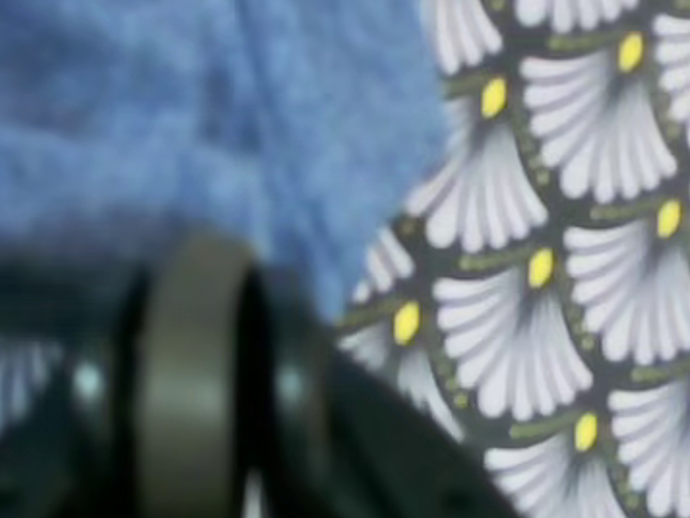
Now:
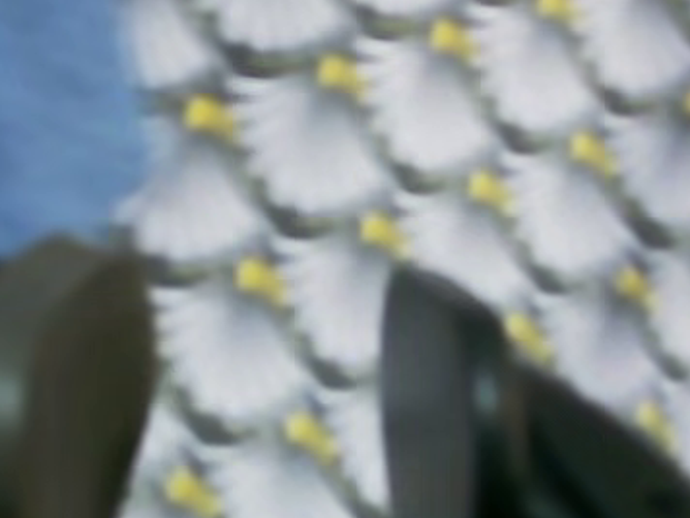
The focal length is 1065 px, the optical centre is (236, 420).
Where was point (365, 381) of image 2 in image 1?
[665, 383]
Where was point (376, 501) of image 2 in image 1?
[669, 516]
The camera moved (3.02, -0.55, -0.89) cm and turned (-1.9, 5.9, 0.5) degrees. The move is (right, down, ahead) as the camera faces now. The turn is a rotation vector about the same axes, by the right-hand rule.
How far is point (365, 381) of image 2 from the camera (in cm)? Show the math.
Same point in image 1: (665, 383)
Lens distortion: small
With the camera's turn undone = (665, 383) rotated by (1.9, -5.9, -0.5) degrees = (542, 346)
Parallax in x = 542 - 365 = 177 px
Pixels from centre = 542 - 236 = 306 px
Depth = (focal length × move right - pixels from centre × move ahead) / parallax = (1065 × 3.02 - 306 × (-0.89)) / 177 = (3216.3 - (-272.34)) / 177 = 3488.64 / 177 = 19.7 cm
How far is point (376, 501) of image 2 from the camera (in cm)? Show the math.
Same point in image 1: (669, 516)
Lens distortion: small
With the camera's turn undone = (669, 516) rotated by (1.9, -5.9, -0.5) degrees = (546, 475)
Parallax in x = 546 - 376 = 170 px
Pixels from centre = 546 - 236 = 310 px
Depth = (focal length × move right - pixels from centre × move ahead) / parallax = (1065 × 3.02 - 310 × (-0.89)) / 170 = (3216.3 - (-275.9)) / 170 = 3492.2 / 170 = 20.5 cm
